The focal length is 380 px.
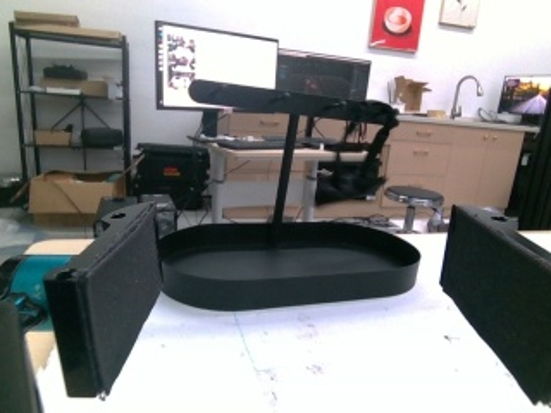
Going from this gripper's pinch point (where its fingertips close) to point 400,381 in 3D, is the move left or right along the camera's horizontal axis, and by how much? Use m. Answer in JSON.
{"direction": "right", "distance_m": 0.080}

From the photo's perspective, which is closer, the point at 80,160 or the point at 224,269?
the point at 224,269

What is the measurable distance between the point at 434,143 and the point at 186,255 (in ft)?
10.13

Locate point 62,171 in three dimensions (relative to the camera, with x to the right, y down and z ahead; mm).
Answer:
(-1575, -261, 2713)

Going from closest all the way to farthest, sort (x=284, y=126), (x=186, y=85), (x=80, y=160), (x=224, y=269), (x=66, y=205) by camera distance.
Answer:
(x=224, y=269), (x=186, y=85), (x=66, y=205), (x=284, y=126), (x=80, y=160)

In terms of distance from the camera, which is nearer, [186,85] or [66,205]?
[186,85]

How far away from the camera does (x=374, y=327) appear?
1.064 ft

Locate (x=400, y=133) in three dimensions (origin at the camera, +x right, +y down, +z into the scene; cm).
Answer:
(99.6, -58.5, 301.5)

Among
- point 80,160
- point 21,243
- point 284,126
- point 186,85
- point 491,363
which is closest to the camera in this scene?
point 491,363

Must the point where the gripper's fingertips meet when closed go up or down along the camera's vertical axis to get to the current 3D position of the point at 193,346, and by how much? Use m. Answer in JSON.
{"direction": "down", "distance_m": 0.097}

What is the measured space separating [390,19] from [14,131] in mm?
3203

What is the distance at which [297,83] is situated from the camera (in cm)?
202.1

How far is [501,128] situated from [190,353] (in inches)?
144.27

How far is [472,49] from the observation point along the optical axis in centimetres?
350.2

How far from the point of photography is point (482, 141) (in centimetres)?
322.8

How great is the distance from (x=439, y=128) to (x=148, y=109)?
2.38 m

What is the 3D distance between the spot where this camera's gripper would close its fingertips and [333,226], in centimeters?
40.3

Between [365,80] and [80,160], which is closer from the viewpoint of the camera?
[365,80]

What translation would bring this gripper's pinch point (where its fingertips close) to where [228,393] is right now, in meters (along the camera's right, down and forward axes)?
(-0.037, 0.111, 0.121)

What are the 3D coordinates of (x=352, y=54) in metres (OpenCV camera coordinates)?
(0.665, -1.328, 3.269)

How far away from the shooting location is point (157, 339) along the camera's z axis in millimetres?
281

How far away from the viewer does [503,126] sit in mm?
3241

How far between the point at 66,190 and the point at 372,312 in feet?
7.96

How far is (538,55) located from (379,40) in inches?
66.08

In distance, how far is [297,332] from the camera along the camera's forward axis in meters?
0.31

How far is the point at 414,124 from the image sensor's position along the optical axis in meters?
3.03

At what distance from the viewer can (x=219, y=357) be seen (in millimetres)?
268
